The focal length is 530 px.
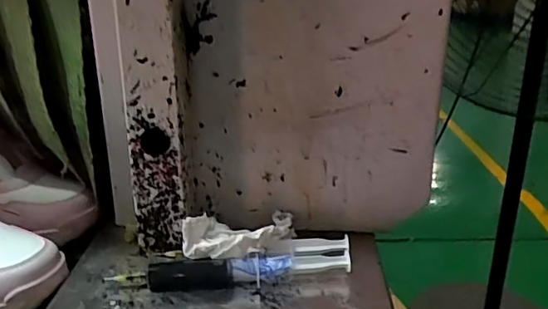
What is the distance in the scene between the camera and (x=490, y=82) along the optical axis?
114.3 cm

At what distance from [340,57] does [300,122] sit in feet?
0.197

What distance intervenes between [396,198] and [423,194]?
22 mm

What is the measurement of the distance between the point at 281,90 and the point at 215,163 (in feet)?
0.275

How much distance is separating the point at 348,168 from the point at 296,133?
0.053 metres

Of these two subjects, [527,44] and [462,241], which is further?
[462,241]

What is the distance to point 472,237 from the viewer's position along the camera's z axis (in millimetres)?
2069

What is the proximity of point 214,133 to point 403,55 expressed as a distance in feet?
0.525

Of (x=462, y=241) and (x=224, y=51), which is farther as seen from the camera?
(x=462, y=241)

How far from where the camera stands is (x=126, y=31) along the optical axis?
1.179ft

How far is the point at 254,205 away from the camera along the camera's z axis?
1.494 ft

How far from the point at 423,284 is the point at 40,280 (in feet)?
6.402

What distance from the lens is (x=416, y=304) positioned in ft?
5.209

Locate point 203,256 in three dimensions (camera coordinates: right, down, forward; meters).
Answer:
(-0.053, 0.076, 0.396)

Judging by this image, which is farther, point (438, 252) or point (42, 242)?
point (438, 252)

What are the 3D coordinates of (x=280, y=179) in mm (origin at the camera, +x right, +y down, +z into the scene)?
(5, 21, 445)

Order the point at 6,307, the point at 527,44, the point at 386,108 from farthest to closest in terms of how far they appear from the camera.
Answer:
the point at 527,44 → the point at 386,108 → the point at 6,307

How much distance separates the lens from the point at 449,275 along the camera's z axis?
2118mm

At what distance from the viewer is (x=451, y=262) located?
208.8 cm

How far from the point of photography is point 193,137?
0.433m

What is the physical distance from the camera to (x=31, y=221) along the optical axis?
454 mm

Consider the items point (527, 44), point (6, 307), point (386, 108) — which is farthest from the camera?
point (527, 44)

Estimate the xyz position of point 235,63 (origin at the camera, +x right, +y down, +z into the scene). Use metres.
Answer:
(-0.030, -0.070, 0.409)
